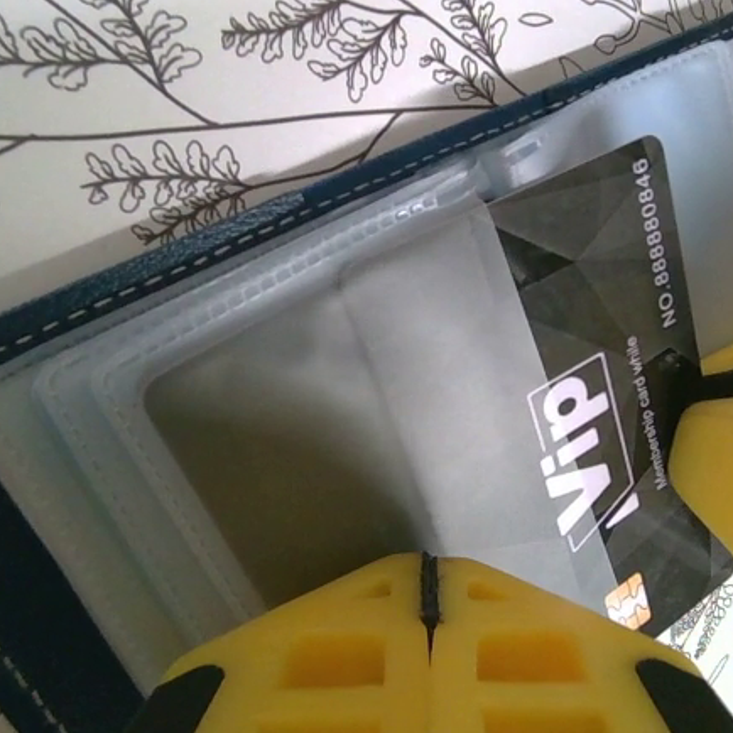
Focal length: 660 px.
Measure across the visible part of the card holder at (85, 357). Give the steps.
True size ≈ 5.1 cm
Edges: (291, 197), (434, 541)
Apparent size = √((434 - 291)² + (541 - 197)²) = 373 px
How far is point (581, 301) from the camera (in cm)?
9.7
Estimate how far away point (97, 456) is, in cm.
7.2
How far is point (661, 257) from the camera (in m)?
0.103
